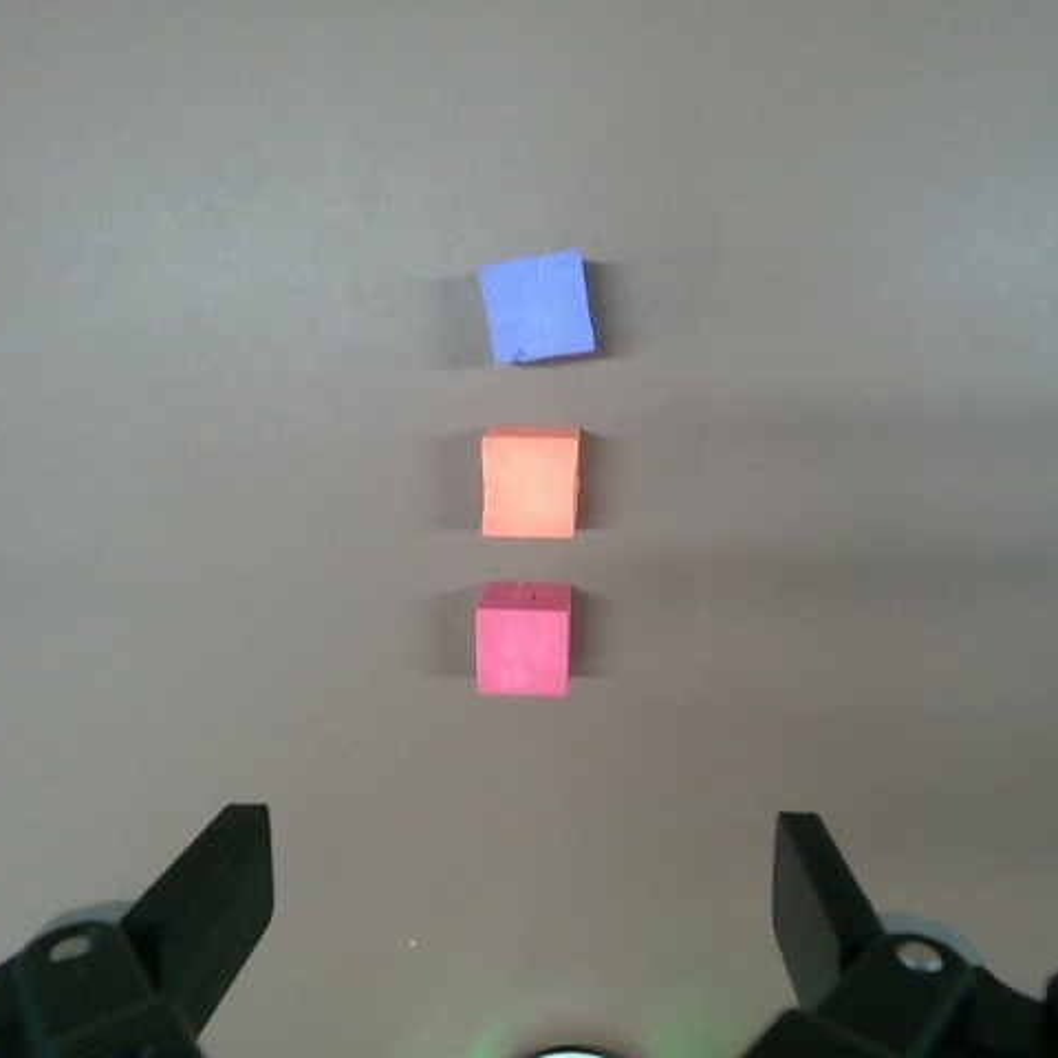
Suppose the fingers open to 5 inches. Is the purple-blue cube at 534,296 narrow enough to slip between them?
yep
To place the purple-blue cube at 534,296 at the orange block at 530,461, would a person move it down or up in the picture?
down
Is the pinkish-red cube at 523,618 narrow enough for the robot's fingers, which open to 1 inch?
nope
Looking at the gripper camera image, is the orange block at 530,461 narrower than 5.3 inches?
yep
From the purple-blue cube at 534,296, is the pinkish-red cube at 523,618 down or up in the frame?
down
